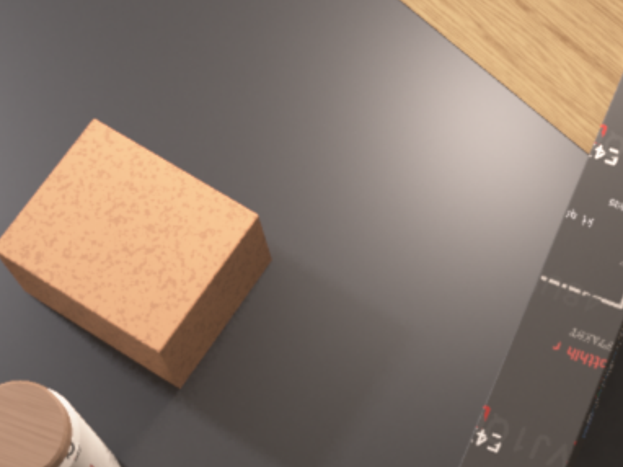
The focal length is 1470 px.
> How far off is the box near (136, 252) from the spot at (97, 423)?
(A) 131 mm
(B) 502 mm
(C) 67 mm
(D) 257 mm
(A)
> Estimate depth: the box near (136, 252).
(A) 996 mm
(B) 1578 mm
(A)
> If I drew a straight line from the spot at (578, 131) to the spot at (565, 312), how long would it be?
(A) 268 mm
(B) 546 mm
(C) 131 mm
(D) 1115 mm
(D)
